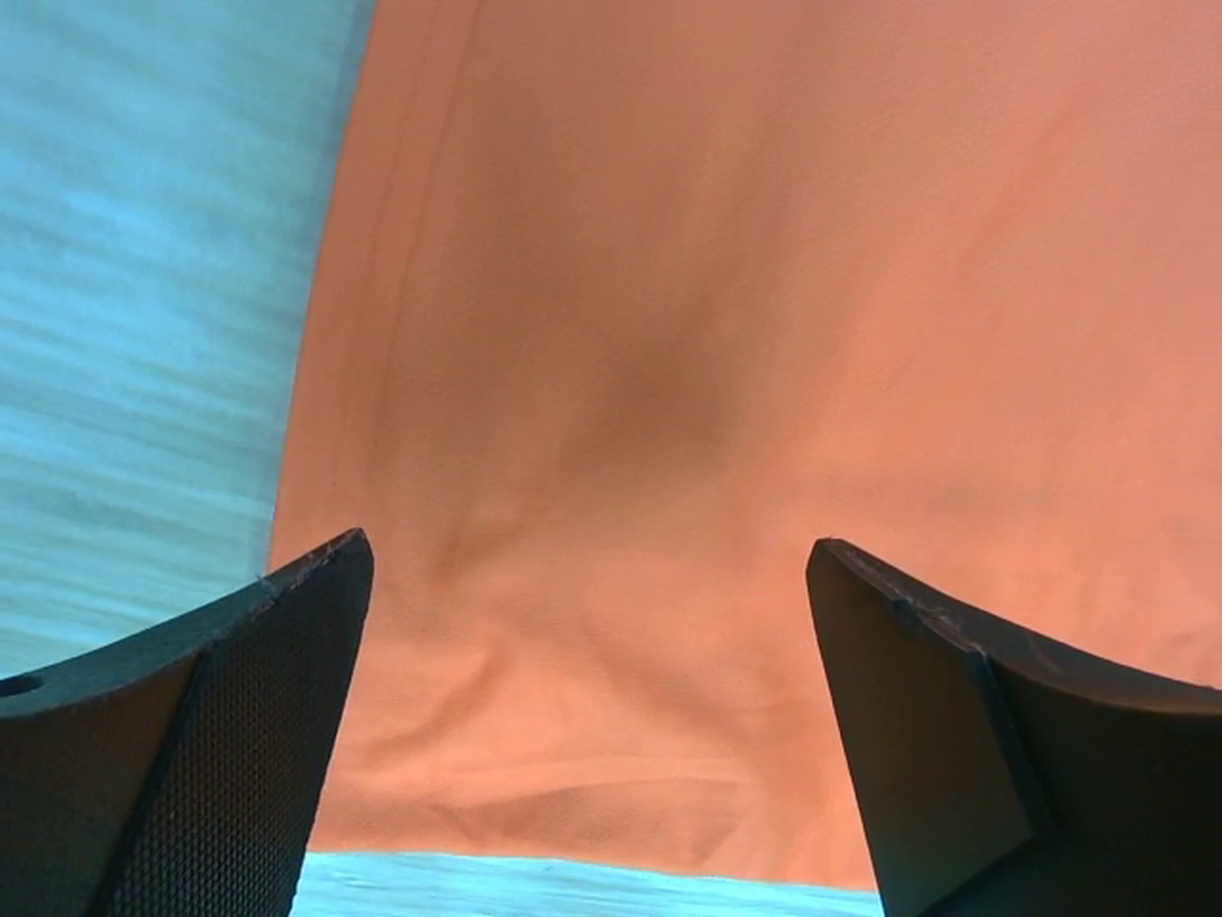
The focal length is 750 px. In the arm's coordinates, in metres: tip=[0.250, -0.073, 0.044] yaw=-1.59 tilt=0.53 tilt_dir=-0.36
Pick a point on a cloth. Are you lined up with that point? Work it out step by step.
Cloth: pixel (697, 287)
Where the gripper would land: (569, 486)
Error right in the picture ≈ 0.029 m
Error up in the picture ≈ 0.047 m
Picture right, in the arm's axes = (cos(yaw), sin(yaw)) = (cos(-1.59), sin(-1.59)) = (-0.019, -1.000)
Picture up, in the arm's axes = (-sin(yaw), cos(yaw)) = (1.000, -0.019)
Move = error right × picture right + error up × picture up = 0.029 × (-0.019, -1.000) + 0.047 × (1.000, -0.019) = (0.046, -0.030) m
Target = tip + move = (0.250, -0.073) + (0.046, -0.030) = (0.296, -0.103) m
Distance to move = √(0.046² + (-0.030)²) = 0.055 m
Lined up (within 0.02 m)? 0.055 ≥ 0.02, so no
